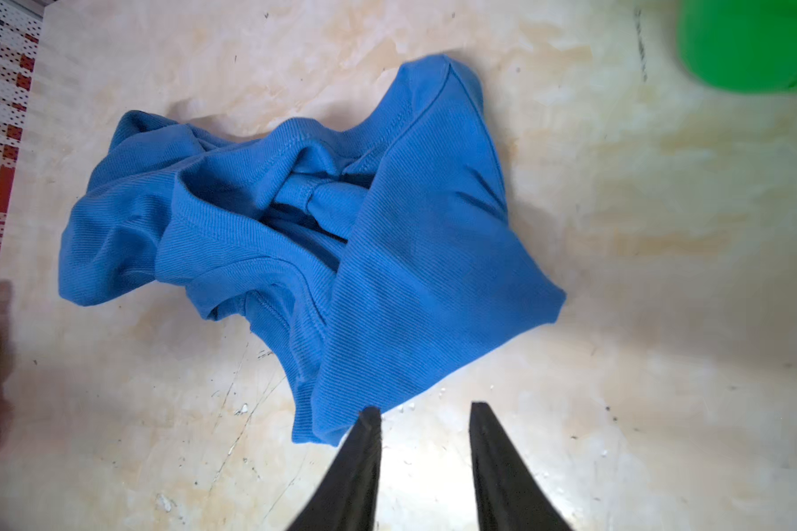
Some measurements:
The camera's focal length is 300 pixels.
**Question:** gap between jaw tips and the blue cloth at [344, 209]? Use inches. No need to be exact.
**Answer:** 5 inches.

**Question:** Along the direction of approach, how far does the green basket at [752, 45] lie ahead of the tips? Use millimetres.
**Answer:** 93 millimetres.

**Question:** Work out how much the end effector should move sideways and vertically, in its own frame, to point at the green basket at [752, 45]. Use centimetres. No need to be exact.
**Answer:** Right: 15 centimetres; up: 11 centimetres.

